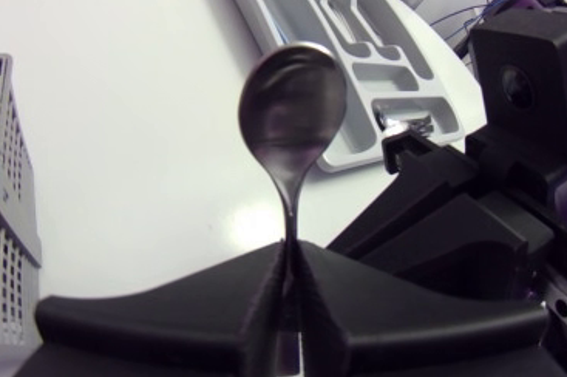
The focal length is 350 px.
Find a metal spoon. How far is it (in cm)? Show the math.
Position in the image: (294, 95)
Edge pixels: (241, 129), (317, 158)
Span in the image = sqrt((317 - 241)^2 + (158 - 129)^2) = 81 px
True span ≈ 2.5 cm
Depth = focal length * true span / span in the image = 350 * 2.5 / 81 = 10.8 cm
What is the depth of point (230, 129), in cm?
32.7
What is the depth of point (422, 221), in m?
0.11
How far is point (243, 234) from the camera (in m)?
0.28
